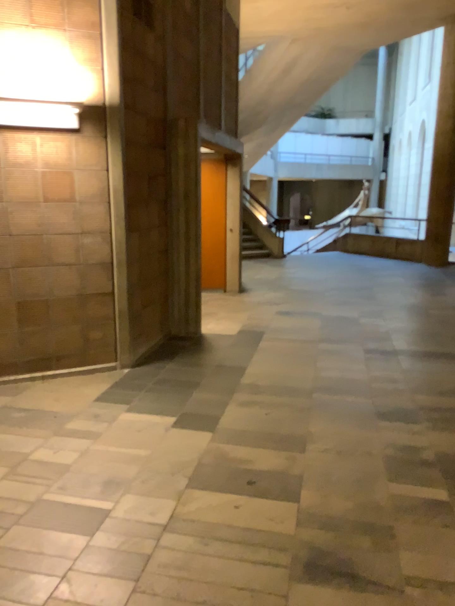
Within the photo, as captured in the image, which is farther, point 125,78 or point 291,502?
point 125,78

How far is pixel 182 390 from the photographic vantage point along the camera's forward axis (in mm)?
3926

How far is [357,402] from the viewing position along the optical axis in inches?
148

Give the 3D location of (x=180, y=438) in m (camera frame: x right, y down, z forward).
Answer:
(-0.30, 0.91, 3.18)

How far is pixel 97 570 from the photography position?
206 cm

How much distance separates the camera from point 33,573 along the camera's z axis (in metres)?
2.04

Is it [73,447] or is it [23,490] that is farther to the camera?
[73,447]

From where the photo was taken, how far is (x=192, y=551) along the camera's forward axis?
2.18m

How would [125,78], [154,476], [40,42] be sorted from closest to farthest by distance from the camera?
[154,476] < [40,42] < [125,78]

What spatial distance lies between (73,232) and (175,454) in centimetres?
203

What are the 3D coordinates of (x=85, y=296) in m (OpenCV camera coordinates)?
(-1.19, 0.00, 4.17)

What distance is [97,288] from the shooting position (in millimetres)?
4207

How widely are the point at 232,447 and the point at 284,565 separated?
101 cm

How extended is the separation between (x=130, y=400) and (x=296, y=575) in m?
2.00

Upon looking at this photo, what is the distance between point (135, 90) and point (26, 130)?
976mm

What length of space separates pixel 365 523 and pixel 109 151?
3255 millimetres

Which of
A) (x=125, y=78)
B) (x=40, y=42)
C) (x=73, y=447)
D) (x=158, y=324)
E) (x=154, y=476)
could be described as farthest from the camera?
(x=158, y=324)

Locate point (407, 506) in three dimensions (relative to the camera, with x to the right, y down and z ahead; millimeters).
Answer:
(914, 1063, 2502)

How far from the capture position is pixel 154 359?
461 cm

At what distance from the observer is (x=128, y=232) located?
14.1 feet

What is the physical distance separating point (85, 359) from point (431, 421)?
2.79 m

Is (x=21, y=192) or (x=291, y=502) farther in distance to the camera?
(x=21, y=192)

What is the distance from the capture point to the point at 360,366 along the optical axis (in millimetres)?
4527
